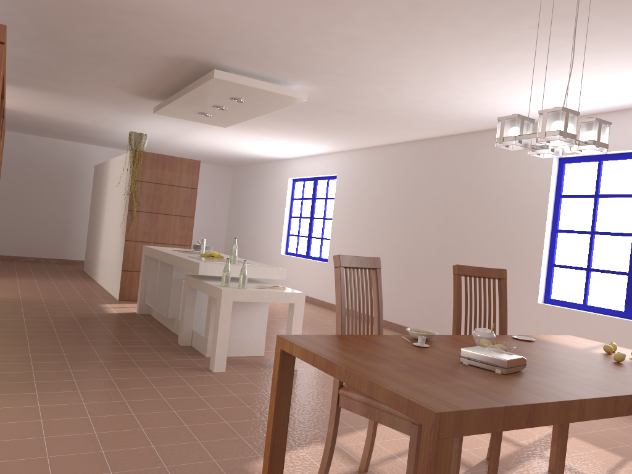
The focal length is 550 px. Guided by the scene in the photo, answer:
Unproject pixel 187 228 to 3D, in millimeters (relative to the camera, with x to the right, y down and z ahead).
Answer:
(-1789, -116, 7608)

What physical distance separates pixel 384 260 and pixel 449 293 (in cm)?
133

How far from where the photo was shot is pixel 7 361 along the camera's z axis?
3.91 m

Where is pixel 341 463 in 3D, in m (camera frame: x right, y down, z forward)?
(0.13, 1.15, 2.78)

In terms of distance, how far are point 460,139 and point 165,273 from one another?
3674 millimetres

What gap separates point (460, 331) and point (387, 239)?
4.59 m

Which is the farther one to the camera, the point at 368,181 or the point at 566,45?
the point at 368,181

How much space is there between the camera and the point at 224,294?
423 centimetres

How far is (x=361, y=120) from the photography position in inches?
246

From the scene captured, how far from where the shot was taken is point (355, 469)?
2721 millimetres

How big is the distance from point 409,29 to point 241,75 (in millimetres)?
1913

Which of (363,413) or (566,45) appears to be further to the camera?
(566,45)

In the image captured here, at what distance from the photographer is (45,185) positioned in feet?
35.9

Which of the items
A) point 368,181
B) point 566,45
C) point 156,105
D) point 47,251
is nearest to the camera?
point 566,45

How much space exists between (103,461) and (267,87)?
3.34 meters

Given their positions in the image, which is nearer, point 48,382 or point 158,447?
point 158,447

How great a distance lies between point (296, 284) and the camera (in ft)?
31.5

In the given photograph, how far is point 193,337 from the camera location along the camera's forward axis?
5.02m

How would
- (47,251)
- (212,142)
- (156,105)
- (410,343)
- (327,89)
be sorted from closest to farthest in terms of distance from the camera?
(410,343), (327,89), (156,105), (212,142), (47,251)

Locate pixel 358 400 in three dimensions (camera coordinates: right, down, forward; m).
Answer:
(0.18, 0.69, 2.32)

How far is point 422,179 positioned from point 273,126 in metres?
2.06

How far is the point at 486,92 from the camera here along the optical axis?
4.65 m

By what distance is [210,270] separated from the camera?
4660 millimetres
